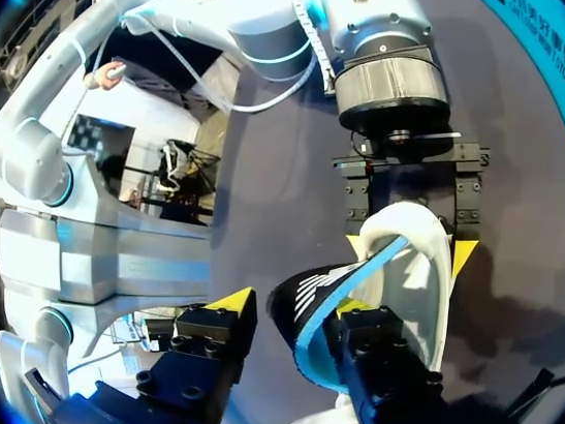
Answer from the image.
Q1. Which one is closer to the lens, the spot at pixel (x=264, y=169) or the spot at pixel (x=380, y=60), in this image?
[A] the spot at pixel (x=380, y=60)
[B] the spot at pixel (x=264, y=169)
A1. [A] the spot at pixel (x=380, y=60)

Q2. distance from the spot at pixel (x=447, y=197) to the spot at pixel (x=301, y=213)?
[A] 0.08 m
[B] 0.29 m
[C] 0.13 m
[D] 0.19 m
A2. [D] 0.19 m

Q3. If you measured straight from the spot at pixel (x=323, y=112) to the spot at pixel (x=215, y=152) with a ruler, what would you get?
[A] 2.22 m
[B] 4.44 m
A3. [A] 2.22 m

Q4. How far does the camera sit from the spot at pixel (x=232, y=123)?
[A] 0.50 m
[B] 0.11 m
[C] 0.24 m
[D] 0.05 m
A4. [A] 0.50 m

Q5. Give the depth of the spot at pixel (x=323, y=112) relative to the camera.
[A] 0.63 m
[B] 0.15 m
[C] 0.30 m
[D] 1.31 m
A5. [C] 0.30 m

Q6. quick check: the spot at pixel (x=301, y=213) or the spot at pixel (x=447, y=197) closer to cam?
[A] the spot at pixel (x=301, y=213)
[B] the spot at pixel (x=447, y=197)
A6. [B] the spot at pixel (x=447, y=197)

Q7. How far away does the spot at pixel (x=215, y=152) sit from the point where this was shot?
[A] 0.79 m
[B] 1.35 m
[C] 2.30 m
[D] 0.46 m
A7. [C] 2.30 m

